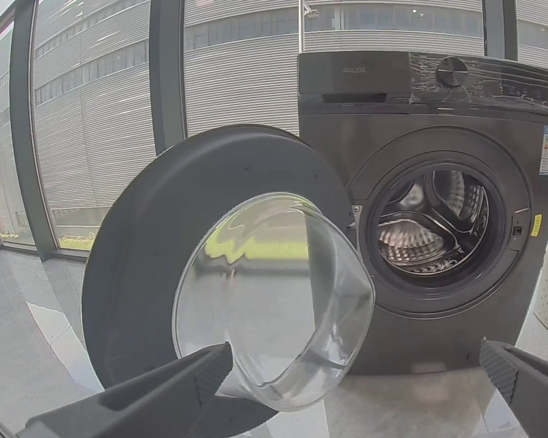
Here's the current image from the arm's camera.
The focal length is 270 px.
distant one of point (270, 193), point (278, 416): point (278, 416)
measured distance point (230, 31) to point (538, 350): 1.734 metres
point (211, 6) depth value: 1.046 metres
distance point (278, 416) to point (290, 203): 0.593 metres
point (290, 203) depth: 0.351 metres
